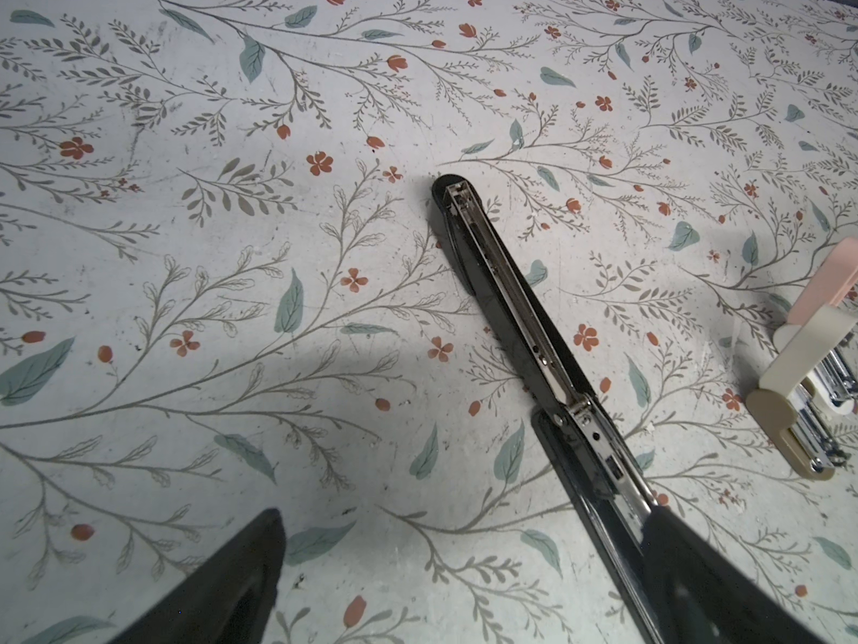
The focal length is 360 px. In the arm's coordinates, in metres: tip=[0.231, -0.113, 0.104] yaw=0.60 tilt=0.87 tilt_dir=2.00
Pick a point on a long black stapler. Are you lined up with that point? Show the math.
Long black stapler: pixel (510, 299)
Where the gripper would land if lowered straight down: (423, 507)
Gap right in the image ≈ 0.042 m
Gap up in the image ≈ 0.096 m
Image right, in the arm's axes = (cos(yaw), sin(yaw)) = (cos(0.60), sin(0.60)) = (0.825, 0.565)
Image up, in the arm's axes = (-sin(yaw), cos(yaw)) = (-0.565, 0.825)
Move = gap right · image right + gap up · image up = 0.042 · (0.825, 0.565) + 0.096 · (-0.565, 0.825) = (-0.020, 0.103) m
New position = tip + move = (0.231, -0.113) + (-0.020, 0.103) = (0.211, -0.010) m
Distance to move = √((-0.020)² + 0.103²) = 0.105 m
Lined up (within 0.02 m)? 0.105 ≥ 0.02, so no
